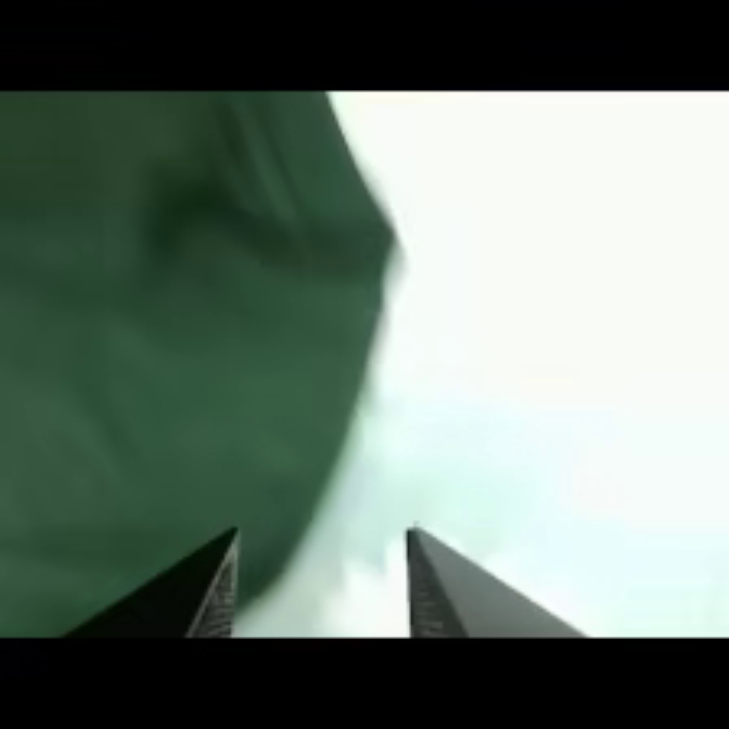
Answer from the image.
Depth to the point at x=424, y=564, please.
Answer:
Its depth is about 17.3 cm.
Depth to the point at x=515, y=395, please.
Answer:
Its depth is about 25.8 cm.
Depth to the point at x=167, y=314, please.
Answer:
Its depth is about 26.9 cm.
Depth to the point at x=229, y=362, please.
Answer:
Its depth is about 27.6 cm.
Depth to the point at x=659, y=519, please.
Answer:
Its depth is about 27.4 cm.
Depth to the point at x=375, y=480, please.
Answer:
Its depth is about 29.2 cm.
